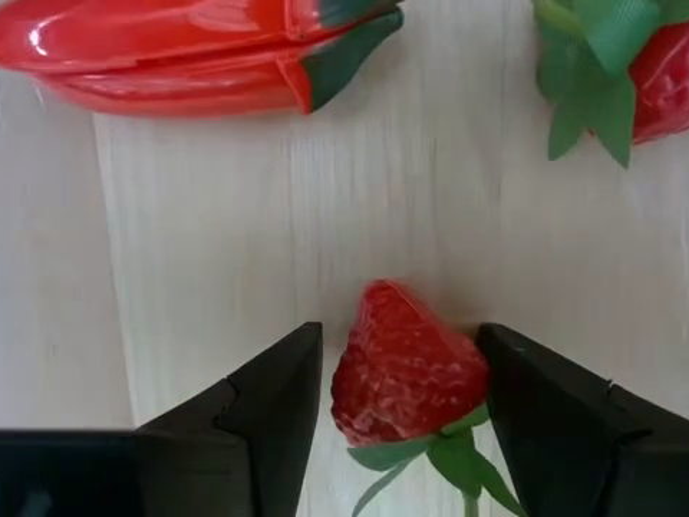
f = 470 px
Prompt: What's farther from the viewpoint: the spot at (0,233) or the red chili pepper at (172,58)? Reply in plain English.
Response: Measured from the camera, the farther of the spot at (0,233) and the red chili pepper at (172,58) is the spot at (0,233).

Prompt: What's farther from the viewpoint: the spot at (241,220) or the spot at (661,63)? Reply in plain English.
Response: Measured from the camera, the farther of the spot at (241,220) and the spot at (661,63) is the spot at (241,220).

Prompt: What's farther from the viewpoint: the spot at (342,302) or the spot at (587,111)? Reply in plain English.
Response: Measured from the camera, the farther of the spot at (342,302) and the spot at (587,111) is the spot at (342,302).

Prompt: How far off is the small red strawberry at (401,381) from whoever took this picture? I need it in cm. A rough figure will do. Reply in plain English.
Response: From where the picture was taken, the small red strawberry at (401,381) is about 8 cm away.

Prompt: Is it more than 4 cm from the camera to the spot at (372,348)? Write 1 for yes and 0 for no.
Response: 1

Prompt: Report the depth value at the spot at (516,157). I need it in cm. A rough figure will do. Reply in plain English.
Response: The spot at (516,157) appears at a camera distance of 10 cm.

